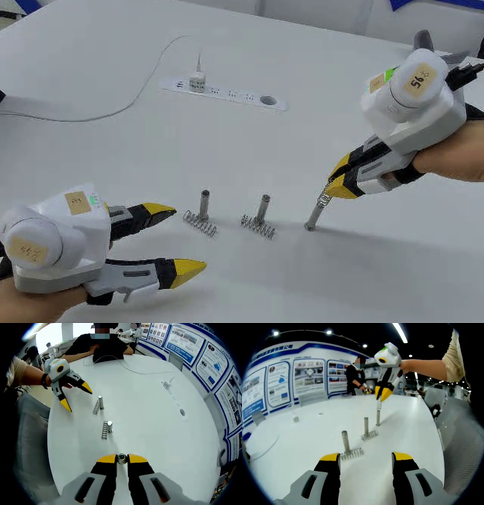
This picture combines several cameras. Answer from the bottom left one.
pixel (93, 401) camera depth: 27.4 cm
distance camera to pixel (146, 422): 26.3 cm
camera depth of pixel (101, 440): 21.5 cm
